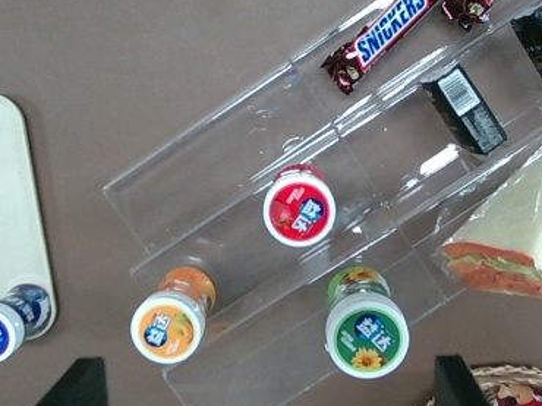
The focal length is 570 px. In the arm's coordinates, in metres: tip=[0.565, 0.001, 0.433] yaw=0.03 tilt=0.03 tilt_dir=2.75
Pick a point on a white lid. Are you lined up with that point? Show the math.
White lid: at (361, 302)
Going straight down, the gripper lands at: (310, 196)
Gap right in the image ≈ 0.034 m
Gap up in the image ≈ -0.062 m
Image right, in the arm's axes = (cos(yaw), sin(yaw)) = (cos(0.03), sin(0.03)) = (1.000, 0.030)
Image up, in the arm's axes = (-sin(yaw), cos(yaw)) = (-0.030, 1.000)
Move = gap right × image right + gap up × image up = 0.034 × (1.000, 0.030) + (-0.062) × (-0.030, 1.000) = (0.036, -0.061) m
Target = tip + move = (0.565, 0.001) + (0.036, -0.061) = (0.601, -0.060) m
Length of the move = √(0.036² + (-0.061)²) = 0.071 m
Lined up (within 0.02 m)? 0.071 ≥ 0.02, so no
